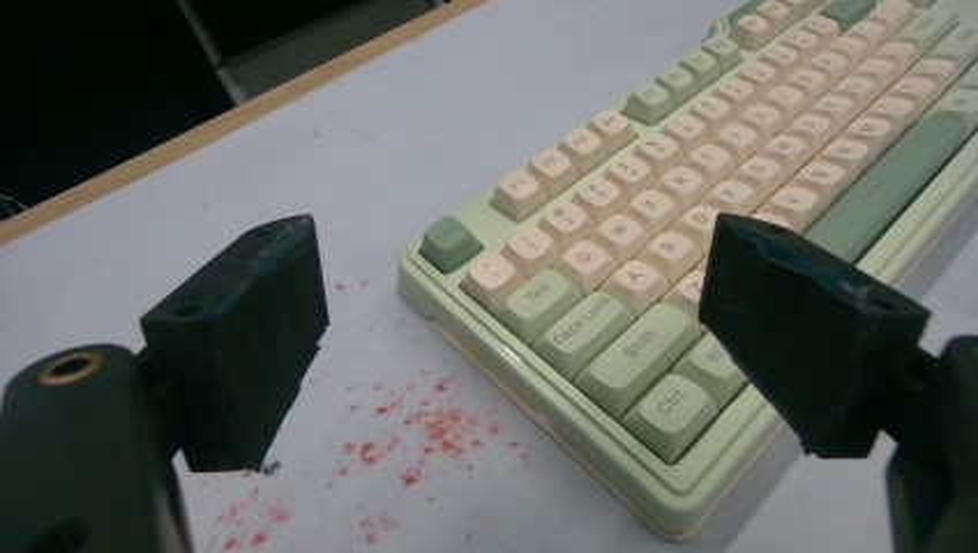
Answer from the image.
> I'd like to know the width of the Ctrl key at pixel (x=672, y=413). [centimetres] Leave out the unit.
2.3
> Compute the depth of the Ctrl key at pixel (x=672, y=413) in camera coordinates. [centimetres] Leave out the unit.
13.9
